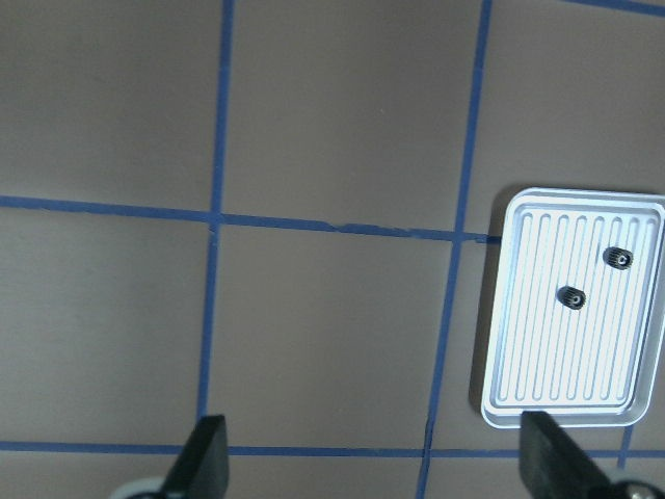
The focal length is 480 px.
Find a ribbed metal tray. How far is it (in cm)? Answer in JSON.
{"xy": [572, 361], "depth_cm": 49.7}
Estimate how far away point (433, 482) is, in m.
0.510
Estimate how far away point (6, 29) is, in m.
0.393
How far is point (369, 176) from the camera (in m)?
0.443
